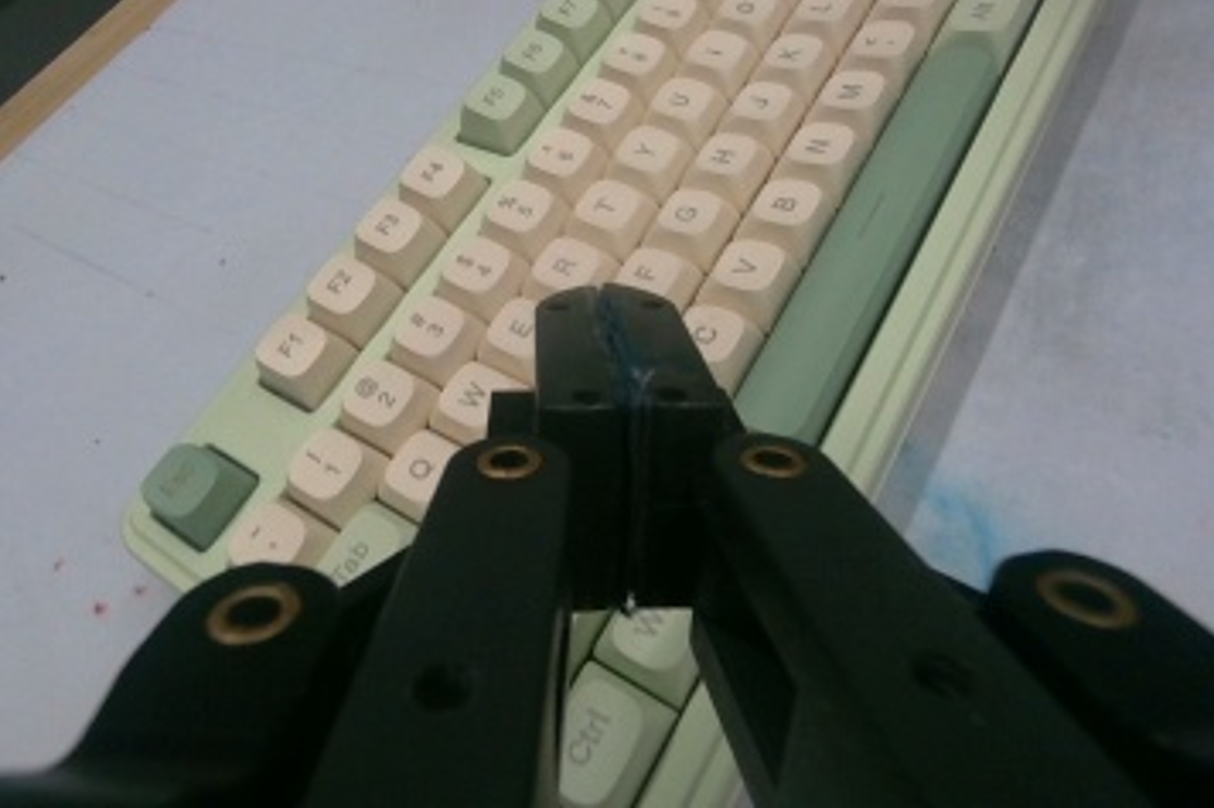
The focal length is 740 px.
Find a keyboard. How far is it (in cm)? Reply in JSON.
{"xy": [748, 151], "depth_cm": 17.3}
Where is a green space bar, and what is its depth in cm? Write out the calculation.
Position in the image: (803, 369)
Opposite edges: (837, 220), (907, 256)
Size in the image = √((907 - 837)² + (256 - 220)²) = 79 px
Actual size ≈ 1.6 cm
Distance from the camera = focal length × actual size / size in the image = 740 × 1.6 / 79 = 15.0 cm
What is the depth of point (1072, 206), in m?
0.18
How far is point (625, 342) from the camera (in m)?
0.10
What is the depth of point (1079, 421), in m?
0.15
